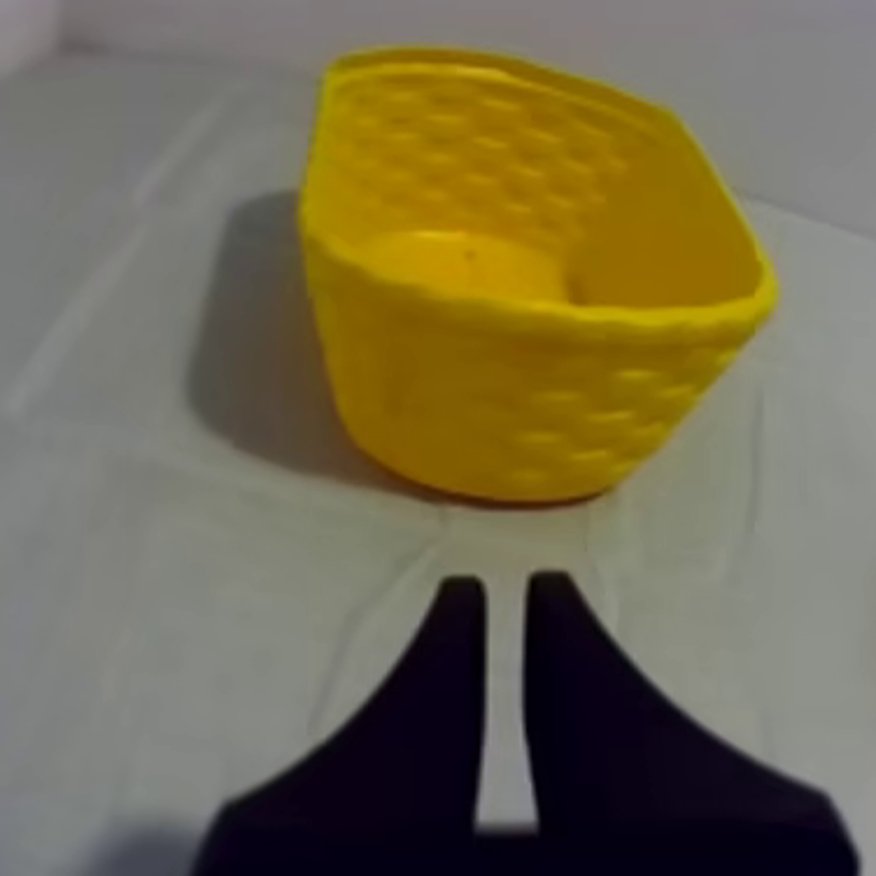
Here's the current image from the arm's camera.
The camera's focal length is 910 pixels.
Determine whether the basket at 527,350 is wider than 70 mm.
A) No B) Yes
B
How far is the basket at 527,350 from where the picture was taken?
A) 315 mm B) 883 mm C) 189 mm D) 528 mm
A
